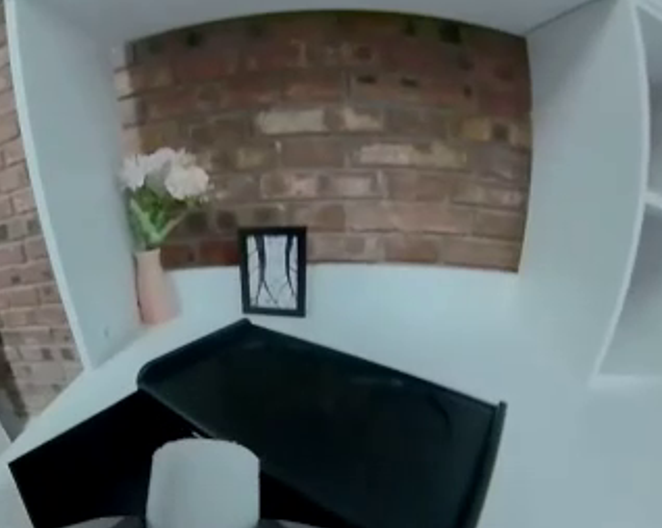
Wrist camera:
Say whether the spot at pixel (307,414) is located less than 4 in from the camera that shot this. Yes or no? No.
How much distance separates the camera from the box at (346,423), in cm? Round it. In this image, the depth of the box at (346,423) is roughly 19 cm.
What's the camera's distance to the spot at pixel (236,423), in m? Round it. From the lens, the spot at pixel (236,423) is about 0.18 m away.
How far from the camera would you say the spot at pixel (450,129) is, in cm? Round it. In this image, the depth of the spot at pixel (450,129) is roughly 64 cm.
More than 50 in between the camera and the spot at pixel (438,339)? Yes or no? No.
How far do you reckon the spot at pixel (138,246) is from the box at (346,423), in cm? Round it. A string stretched from the spot at pixel (138,246) to the box at (346,423) would measure 47 cm.
